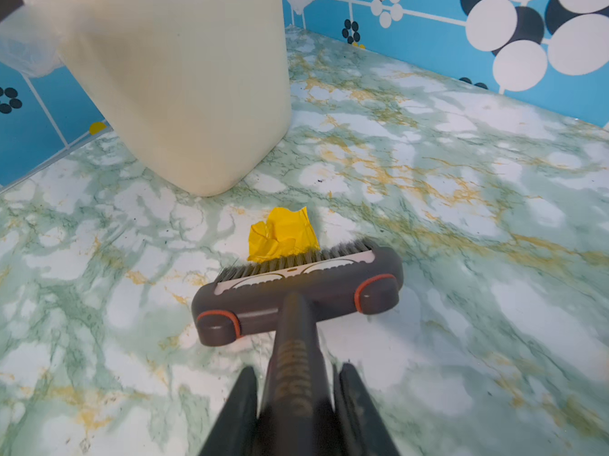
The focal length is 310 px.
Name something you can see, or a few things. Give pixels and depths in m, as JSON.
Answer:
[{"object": "brush", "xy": [297, 289], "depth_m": 0.179}, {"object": "bin", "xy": [186, 87], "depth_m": 0.238}]

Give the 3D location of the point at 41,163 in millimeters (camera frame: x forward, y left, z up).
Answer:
(478, 433, 100)

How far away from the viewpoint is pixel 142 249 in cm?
31.7

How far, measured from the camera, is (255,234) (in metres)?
0.290

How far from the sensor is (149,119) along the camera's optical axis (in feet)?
0.845

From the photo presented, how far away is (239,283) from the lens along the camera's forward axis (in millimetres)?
194

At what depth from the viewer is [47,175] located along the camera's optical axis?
0.402 metres

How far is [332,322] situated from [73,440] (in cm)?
21.1

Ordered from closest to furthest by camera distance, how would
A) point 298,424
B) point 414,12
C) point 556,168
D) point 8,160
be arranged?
1. point 298,424
2. point 556,168
3. point 414,12
4. point 8,160

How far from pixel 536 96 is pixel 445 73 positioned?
0.113 m

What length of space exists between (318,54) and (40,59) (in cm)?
38.8

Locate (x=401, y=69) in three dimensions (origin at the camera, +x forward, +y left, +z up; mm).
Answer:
(447, -144, 222)

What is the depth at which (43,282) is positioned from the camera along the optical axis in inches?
12.08

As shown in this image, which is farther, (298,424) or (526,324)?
(526,324)

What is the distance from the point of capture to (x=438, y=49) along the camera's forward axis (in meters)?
0.415

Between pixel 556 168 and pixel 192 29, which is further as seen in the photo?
pixel 556 168

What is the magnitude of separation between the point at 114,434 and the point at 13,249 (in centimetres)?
25.0

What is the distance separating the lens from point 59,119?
46.5 cm
